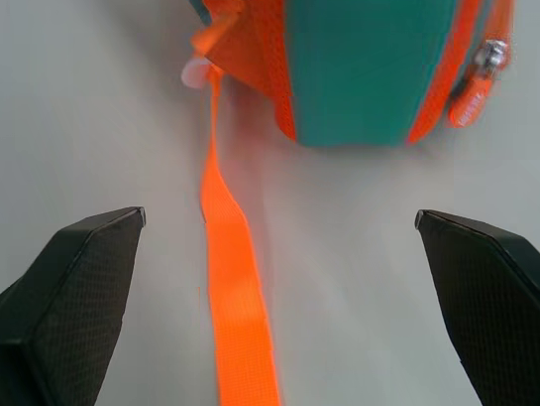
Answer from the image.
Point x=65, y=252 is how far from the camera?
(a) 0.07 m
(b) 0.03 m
a
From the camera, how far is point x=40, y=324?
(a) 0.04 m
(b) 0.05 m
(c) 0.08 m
b
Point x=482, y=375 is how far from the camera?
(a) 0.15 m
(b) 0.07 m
b
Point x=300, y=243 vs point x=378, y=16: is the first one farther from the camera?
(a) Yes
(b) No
a
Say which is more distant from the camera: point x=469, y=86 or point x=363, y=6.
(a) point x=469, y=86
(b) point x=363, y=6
a
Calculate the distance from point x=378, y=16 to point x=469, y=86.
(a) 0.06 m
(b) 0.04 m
a
